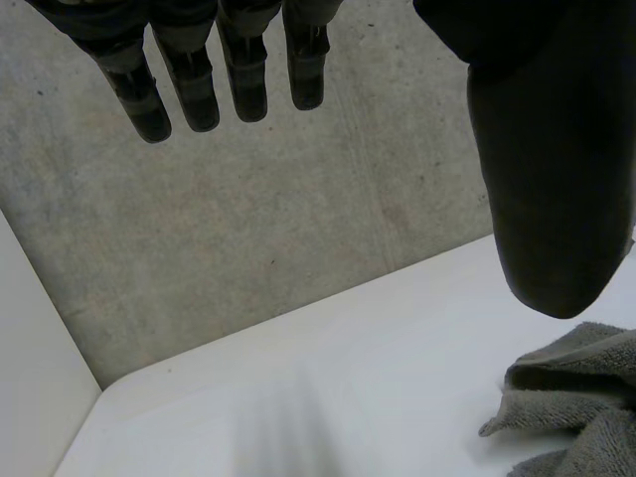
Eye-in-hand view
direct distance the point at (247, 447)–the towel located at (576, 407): 0.318 meters.
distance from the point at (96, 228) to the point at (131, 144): 0.148 meters.
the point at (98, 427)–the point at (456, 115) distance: 0.772 meters.
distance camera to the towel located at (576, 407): 0.302 meters.
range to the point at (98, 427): 0.558 meters.
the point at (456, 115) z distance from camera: 0.708 meters.
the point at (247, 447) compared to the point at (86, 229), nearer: The point at (247, 447).
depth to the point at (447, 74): 0.687 meters.
